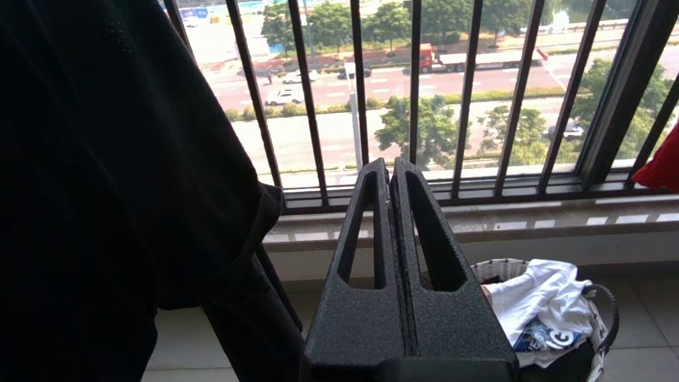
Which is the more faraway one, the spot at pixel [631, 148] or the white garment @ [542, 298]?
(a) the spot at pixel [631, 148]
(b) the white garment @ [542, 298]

a

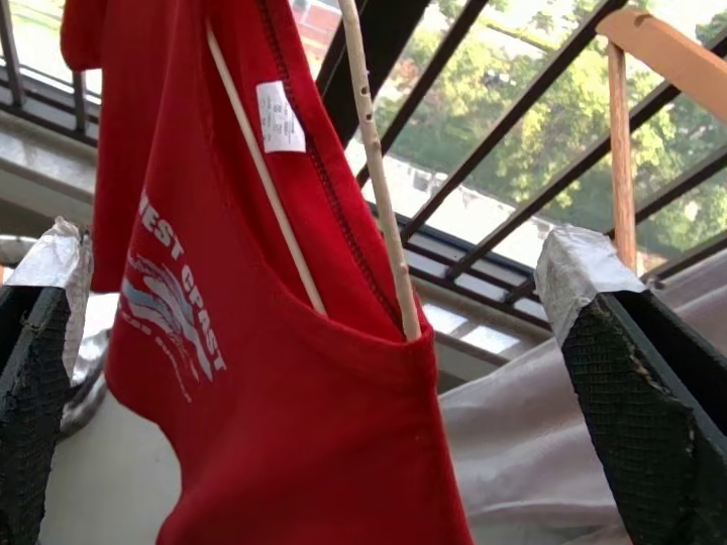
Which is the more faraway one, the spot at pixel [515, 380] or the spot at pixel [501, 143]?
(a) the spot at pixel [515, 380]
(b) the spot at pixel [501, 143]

b

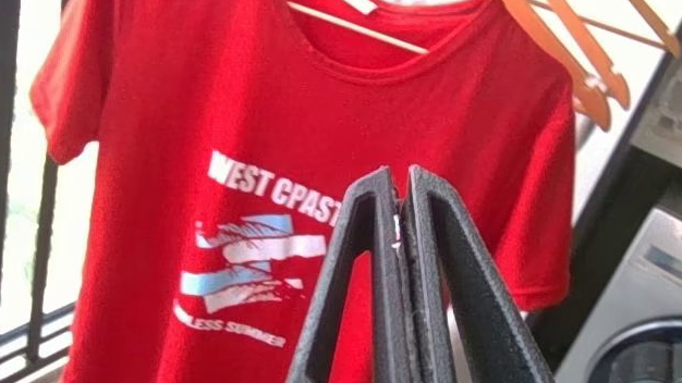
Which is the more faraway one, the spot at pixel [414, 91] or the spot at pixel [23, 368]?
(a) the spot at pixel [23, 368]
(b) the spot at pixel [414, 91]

a

